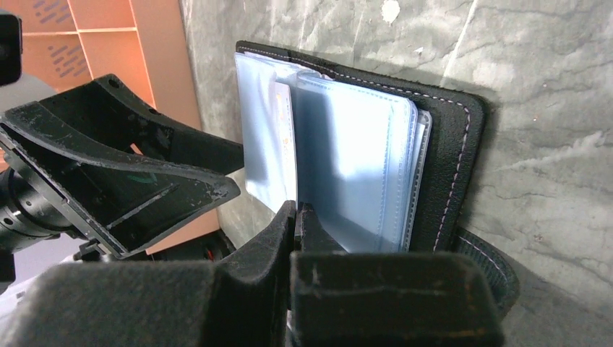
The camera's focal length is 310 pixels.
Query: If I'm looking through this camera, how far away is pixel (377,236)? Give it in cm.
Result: 11.9
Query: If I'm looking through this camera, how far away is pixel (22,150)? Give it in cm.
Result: 16.5
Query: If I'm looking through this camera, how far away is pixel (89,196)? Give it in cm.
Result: 18.2
